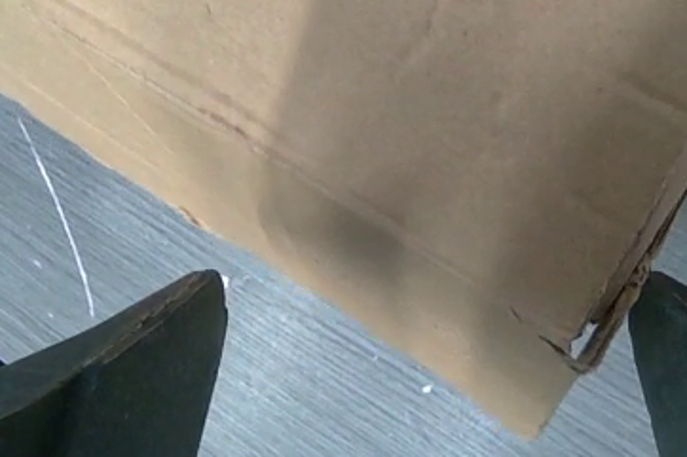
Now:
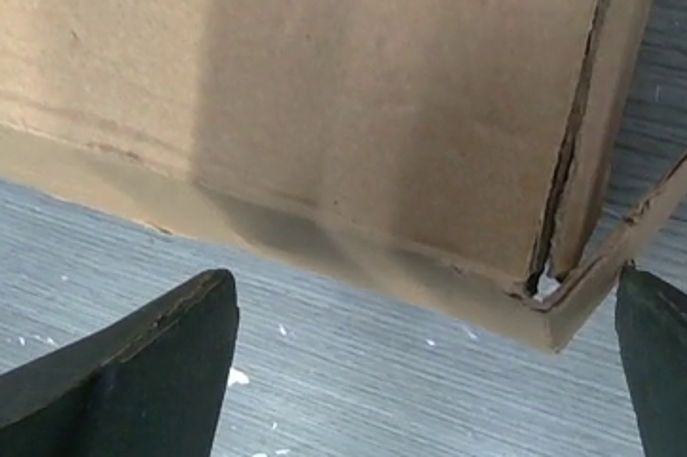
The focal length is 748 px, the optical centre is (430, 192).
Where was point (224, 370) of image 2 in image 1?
on the gripper
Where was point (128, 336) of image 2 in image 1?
on the gripper
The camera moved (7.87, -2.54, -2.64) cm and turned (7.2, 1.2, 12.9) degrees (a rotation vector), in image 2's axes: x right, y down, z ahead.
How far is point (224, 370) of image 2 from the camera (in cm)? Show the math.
In image 1: it moves with the camera, so can't triangulate
Depth ~ 14.3 cm
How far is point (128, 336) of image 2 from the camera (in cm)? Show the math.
In image 1: it moves with the camera, so can't triangulate
Depth ~ 10.7 cm
